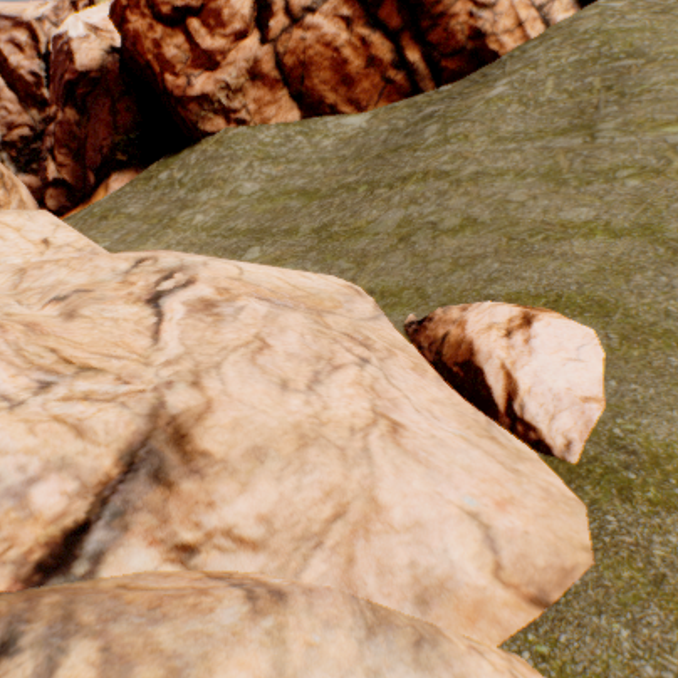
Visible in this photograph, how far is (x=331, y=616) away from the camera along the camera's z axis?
4960 mm

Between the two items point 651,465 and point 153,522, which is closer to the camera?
point 153,522

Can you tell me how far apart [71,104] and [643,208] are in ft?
119

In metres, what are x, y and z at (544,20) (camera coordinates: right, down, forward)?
(10.42, -16.34, 27.20)

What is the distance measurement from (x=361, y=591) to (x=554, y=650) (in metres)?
1.84

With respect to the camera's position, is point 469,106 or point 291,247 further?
point 469,106

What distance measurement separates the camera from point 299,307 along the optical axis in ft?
34.2

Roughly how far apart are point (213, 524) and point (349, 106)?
87.2 feet

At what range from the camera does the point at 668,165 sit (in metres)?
13.7

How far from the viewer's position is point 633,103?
1720 cm

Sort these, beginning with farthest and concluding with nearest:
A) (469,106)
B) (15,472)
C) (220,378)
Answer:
(469,106)
(220,378)
(15,472)

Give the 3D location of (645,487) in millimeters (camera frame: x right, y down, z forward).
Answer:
(3415, 1630, 6655)

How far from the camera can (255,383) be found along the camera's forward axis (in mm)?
7738

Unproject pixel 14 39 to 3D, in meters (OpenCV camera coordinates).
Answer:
(-29.15, -26.91, 43.20)

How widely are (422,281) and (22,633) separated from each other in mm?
10062

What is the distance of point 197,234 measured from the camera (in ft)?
68.6

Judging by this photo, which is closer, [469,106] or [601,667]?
[601,667]

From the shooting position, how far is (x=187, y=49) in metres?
29.3

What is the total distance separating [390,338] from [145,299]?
4.70 m

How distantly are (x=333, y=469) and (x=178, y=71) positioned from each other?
30186 mm

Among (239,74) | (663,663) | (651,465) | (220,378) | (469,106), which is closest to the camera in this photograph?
(663,663)

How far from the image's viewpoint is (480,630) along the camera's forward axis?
5.84 meters

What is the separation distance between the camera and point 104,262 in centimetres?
1121
